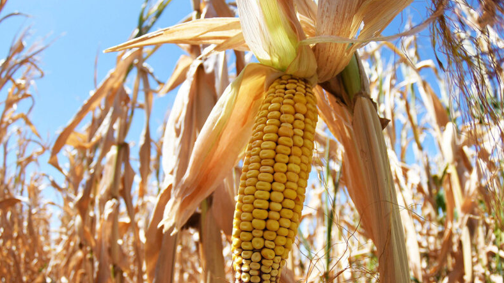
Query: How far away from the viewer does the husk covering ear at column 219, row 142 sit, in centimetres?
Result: 29.5 centimetres
